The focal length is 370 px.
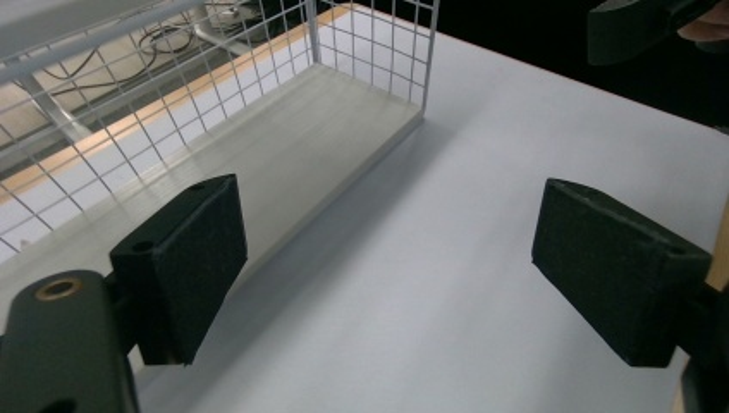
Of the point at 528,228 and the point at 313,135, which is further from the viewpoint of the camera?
the point at 313,135

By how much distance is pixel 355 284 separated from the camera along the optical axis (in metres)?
0.281

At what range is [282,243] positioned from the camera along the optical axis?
0.292 meters

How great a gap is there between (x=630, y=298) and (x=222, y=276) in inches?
3.54

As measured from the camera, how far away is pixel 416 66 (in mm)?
468

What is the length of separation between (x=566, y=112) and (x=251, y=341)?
15.31 inches

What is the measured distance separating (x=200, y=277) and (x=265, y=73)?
41.1cm

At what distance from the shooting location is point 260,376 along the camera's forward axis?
0.790 ft

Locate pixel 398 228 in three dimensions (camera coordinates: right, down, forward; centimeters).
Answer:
(2.8, 1.8, 31.3)

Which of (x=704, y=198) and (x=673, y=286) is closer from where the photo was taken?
(x=673, y=286)

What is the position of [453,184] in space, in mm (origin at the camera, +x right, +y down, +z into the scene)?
(81, -20, 343)

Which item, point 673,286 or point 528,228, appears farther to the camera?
point 528,228

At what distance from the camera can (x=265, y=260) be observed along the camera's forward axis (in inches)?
11.17

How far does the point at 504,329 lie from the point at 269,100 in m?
0.319

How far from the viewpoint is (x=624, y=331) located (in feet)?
0.249

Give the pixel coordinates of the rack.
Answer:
[379, 43]

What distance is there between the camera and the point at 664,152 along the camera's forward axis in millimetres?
369

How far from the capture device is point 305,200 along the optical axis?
0.313 meters
